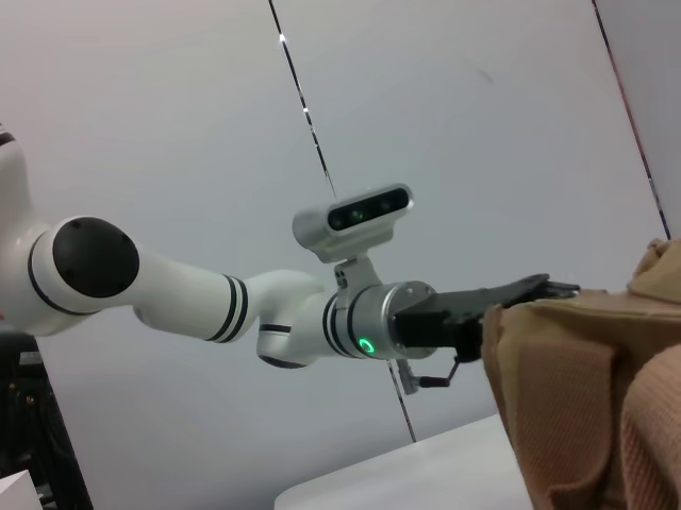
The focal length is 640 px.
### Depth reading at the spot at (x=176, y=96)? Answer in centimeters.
79.6 centimetres

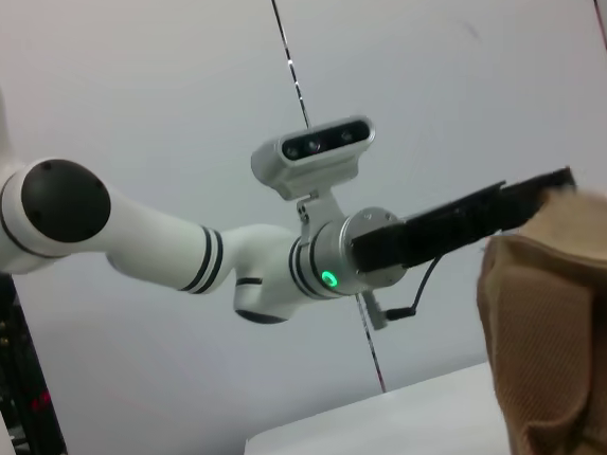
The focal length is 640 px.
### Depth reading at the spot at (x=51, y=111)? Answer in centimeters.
78.5 centimetres

